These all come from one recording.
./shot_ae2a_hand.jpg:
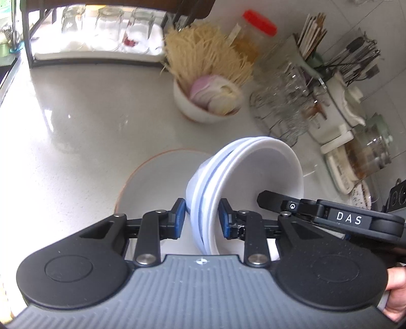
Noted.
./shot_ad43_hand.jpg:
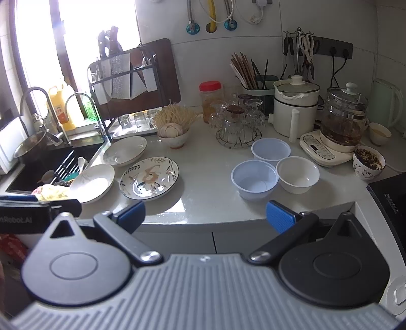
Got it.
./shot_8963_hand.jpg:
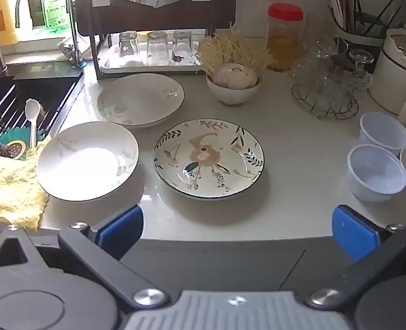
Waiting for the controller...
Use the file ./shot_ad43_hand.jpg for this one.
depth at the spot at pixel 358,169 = 0.407 m.
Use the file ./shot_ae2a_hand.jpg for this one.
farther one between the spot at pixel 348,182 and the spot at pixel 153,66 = The spot at pixel 348,182.
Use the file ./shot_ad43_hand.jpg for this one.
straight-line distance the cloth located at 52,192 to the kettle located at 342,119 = 1.023 m.
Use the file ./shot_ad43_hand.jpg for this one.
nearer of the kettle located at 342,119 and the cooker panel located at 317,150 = The kettle.
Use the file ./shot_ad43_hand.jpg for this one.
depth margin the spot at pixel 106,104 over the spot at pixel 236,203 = 0.310 m.
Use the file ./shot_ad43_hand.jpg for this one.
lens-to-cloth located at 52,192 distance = 0.529 m.
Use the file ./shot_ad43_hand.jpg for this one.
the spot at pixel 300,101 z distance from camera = 0.541 m.
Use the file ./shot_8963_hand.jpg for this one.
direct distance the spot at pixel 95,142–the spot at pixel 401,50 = 0.693 m.
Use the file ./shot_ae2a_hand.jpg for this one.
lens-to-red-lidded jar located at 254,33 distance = 0.358 m.
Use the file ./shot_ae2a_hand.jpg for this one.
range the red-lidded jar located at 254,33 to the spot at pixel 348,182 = 0.533 m.
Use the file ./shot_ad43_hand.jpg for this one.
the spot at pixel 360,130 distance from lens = 0.424 m.
